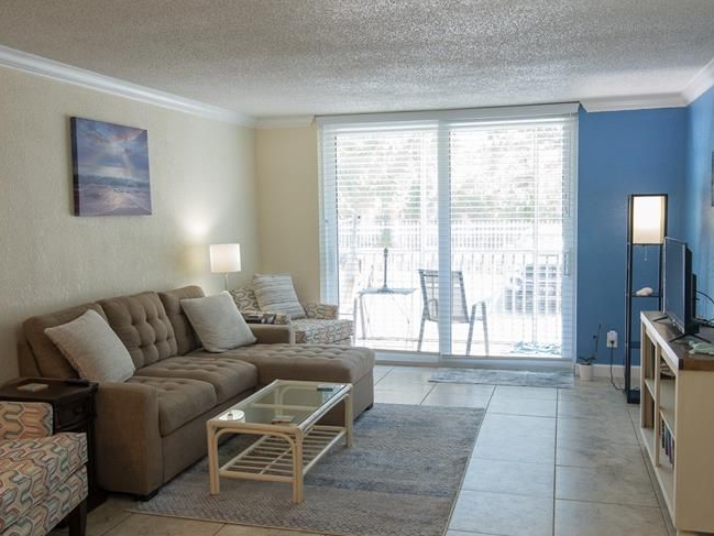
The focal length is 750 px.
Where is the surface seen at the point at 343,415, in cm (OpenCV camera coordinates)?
(-9, 97, 491)

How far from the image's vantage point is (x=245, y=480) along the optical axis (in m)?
4.01

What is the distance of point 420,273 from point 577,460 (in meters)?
2.98

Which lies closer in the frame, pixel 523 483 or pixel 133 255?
pixel 523 483

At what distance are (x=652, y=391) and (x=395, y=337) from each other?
10.9 feet

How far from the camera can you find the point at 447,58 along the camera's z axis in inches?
178

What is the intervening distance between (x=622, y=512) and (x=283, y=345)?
9.02 feet

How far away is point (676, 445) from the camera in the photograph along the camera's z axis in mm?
3277

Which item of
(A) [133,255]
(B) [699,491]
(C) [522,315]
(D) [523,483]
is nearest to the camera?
(B) [699,491]

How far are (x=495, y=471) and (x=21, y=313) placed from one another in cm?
281

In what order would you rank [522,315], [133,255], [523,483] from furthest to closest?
1. [522,315]
2. [133,255]
3. [523,483]

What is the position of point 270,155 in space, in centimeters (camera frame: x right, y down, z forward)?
(-86, -110, 738)

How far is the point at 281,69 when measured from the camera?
4.75 m

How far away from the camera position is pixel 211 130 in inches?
255

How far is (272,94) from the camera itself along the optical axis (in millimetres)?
5728

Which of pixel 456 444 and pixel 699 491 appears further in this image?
pixel 456 444

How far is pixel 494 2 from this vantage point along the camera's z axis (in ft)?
10.8

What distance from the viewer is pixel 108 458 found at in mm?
3774

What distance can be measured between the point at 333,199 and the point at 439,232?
3.58ft

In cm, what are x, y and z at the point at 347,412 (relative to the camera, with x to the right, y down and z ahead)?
(-6, 87, 451)

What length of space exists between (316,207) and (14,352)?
366 centimetres

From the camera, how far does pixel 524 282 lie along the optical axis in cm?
685

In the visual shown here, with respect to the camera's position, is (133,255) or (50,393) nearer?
(50,393)
